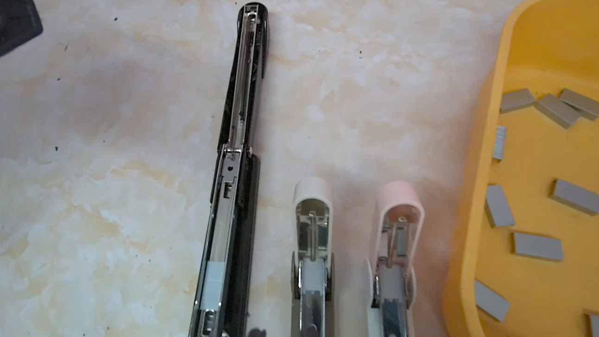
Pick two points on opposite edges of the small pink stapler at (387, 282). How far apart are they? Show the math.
Actual size ≈ 2.5 cm
Opposite edges: (372, 282), (415, 284)
Size in the image = √((415 - 372)² + (284 - 282)²) = 43 px
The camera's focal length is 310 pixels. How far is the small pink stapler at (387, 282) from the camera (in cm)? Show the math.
Distance = focal length · actual size / size in the image = 310 · 2.5 / 43 = 18.0 cm
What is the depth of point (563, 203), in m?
0.212
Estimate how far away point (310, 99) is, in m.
0.272
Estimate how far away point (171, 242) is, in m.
0.236
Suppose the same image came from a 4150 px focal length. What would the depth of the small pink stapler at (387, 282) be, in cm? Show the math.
Distance = focal length · actual size / size in the image = 4150 · 2.5 / 43 = 241.3 cm
